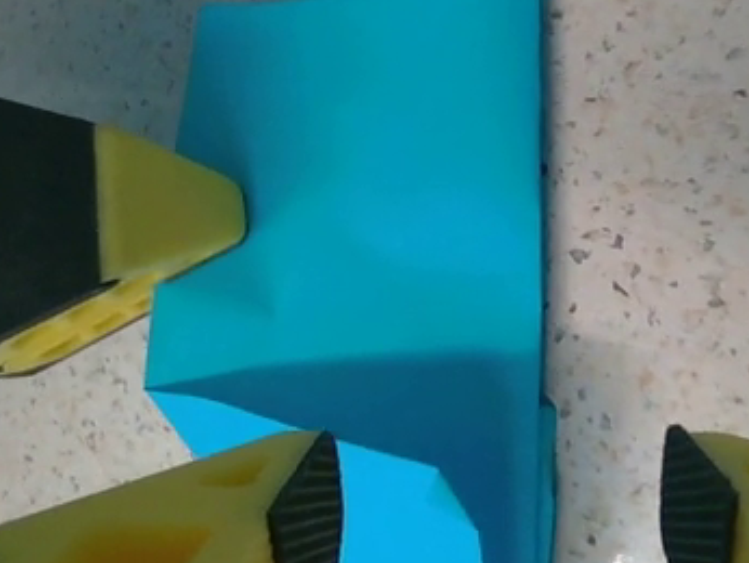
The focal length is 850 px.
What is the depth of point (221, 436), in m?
0.195
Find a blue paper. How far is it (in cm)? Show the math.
Location: (369, 115)
Edges: (153, 330), (540, 318)
Size in pixels = √((540 − 153)² + (330 − 318)²) = 387 px
Actual size ≈ 9.2 cm
Distance from the camera = focal length × actual size ÷ size in pixels = 850 × 9.2 ÷ 387 = 20.2 cm
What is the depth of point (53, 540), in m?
0.066
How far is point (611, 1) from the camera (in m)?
0.188
